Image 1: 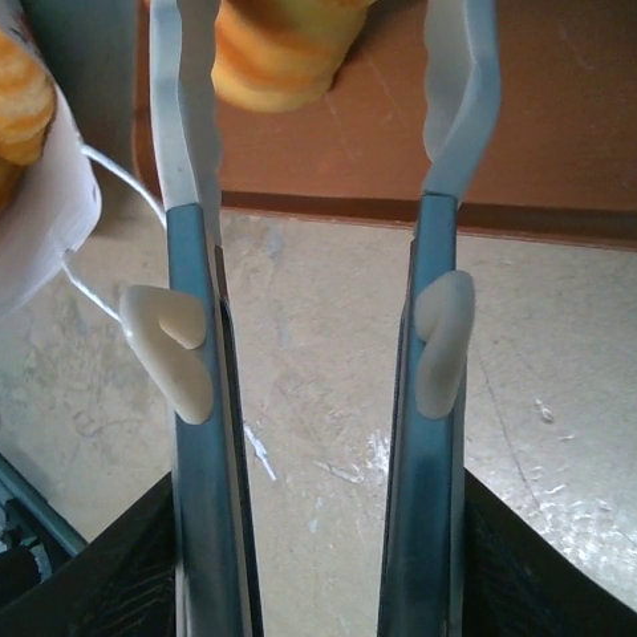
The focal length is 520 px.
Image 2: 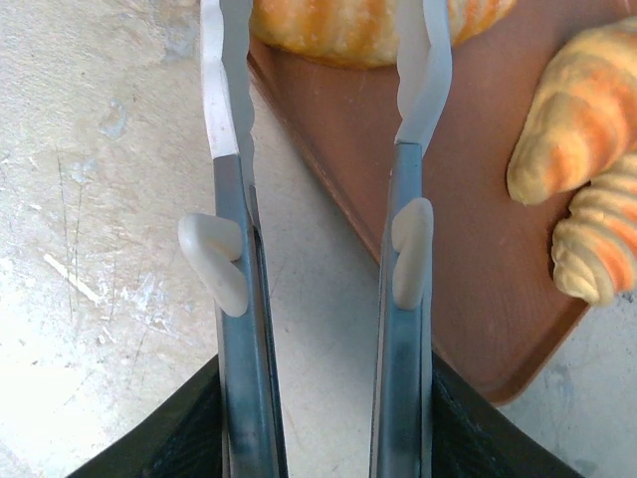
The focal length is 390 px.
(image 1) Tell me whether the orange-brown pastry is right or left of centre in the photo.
left

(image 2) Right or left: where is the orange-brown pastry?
right

